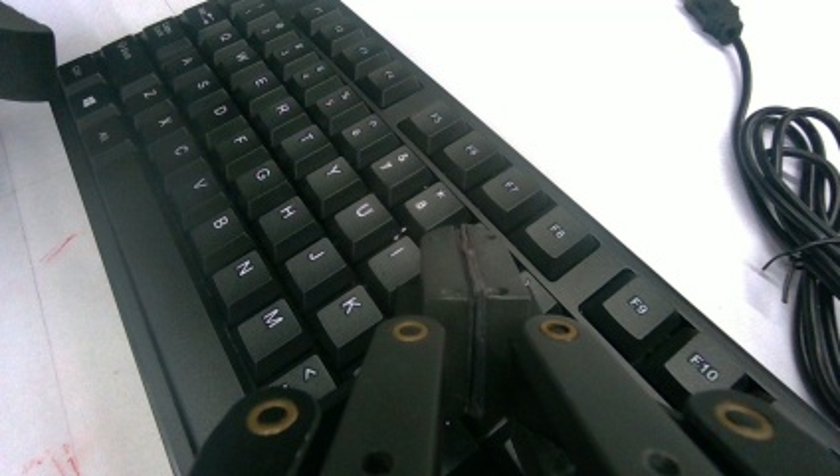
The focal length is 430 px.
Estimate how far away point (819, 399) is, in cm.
11.5
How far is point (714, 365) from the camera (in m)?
0.10
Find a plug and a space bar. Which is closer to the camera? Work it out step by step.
Plug: pixel (712, 22), depth ≈ 19.3 cm
Space bar: pixel (205, 387), depth ≈ 10.7 cm
Compare the depths: 10.7 < 19.3
Closer: space bar
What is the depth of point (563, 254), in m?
0.12
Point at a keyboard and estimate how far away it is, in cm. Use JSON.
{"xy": [276, 153], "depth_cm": 15.0}
